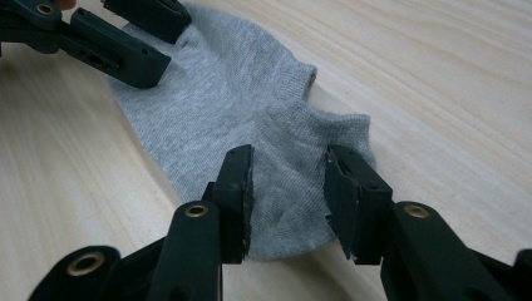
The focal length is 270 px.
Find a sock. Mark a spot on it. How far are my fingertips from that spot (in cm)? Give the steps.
Where the fingertips would meet: at (287, 166), depth ≈ 11.2 cm
Sock: at (226, 102), depth ≈ 13.1 cm
Forward = object depth − fingertip depth = 13.1 − 11.2 = 1.9 cm
Right of the fingertips ≈ -2.8 cm
Down from the fingertips ≈ -3.0 cm
Distance = √(forward² + right² + down²) = √(1.9² + (-2.8)² + (-3.0)²) = 4.5 cm
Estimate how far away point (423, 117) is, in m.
0.126
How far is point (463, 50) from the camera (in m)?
0.138
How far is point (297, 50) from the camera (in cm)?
15.4
